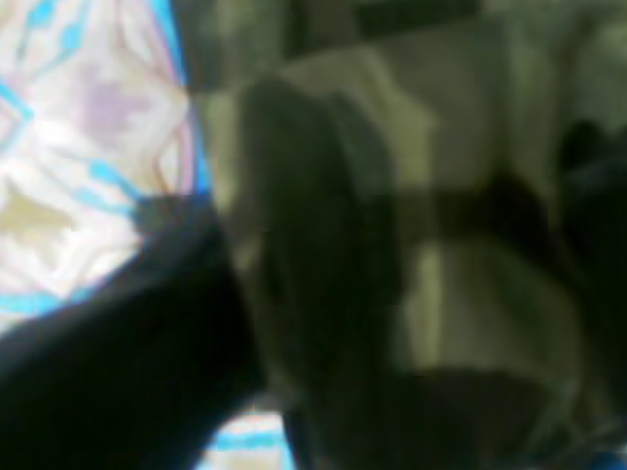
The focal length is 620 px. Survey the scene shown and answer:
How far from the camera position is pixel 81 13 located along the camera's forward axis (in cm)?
12.0

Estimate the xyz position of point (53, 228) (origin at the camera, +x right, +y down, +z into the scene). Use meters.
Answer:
(-0.048, -0.002, 0.137)

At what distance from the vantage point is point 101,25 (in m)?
0.120

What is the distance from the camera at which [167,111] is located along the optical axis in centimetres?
12.3

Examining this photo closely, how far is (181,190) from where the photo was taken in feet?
0.420

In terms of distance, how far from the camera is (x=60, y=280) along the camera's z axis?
0.464 ft

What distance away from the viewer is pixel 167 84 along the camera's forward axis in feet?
0.398

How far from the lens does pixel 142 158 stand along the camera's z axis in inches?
5.03

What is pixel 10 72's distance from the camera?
0.415ft

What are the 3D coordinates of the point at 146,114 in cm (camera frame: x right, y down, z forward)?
(-2.9, -2.2, 12.4)

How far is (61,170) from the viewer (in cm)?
13.2

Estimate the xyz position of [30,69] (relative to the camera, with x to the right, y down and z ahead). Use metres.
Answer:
(-0.048, -0.029, 0.126)
